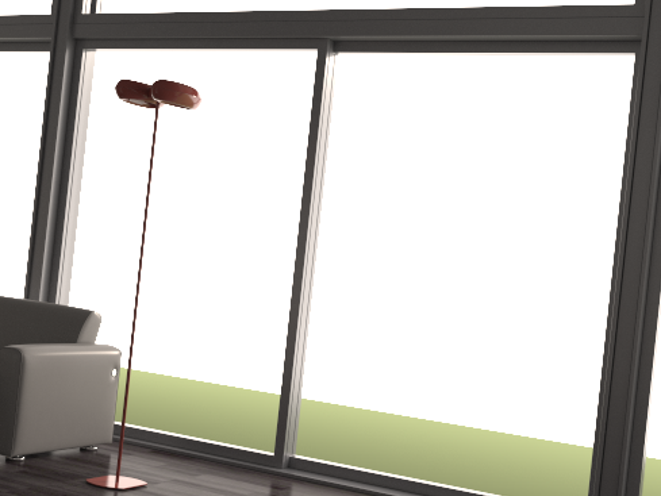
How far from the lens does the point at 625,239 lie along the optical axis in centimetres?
540

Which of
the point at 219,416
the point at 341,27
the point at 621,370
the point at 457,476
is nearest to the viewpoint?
the point at 621,370

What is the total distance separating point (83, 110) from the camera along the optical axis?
683cm

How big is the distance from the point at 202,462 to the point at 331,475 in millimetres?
660

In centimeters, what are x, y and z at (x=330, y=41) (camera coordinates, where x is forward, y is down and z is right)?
(617, -106, 0)

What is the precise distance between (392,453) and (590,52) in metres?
2.78

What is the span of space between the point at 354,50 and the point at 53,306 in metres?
2.06

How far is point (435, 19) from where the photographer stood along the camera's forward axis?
5.85 metres

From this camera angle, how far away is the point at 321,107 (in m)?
6.13

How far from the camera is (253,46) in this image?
6.31m

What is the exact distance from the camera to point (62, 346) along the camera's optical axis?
18.8 ft

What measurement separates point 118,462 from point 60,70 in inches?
101

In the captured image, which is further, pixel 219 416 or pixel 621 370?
pixel 219 416

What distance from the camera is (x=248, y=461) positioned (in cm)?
617

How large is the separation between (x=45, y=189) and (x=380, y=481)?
2521 millimetres

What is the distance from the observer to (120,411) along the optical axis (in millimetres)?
7619

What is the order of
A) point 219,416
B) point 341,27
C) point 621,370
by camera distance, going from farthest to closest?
point 219,416, point 341,27, point 621,370

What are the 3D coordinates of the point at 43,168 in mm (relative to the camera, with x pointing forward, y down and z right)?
(6764, -460, -1646)

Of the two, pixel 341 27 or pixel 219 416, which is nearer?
pixel 341 27

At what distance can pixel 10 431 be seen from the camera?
5398mm

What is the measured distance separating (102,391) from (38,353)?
1.89 feet

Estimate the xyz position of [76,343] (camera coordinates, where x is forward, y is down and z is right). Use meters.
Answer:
(5.89, 0.48, -1.27)
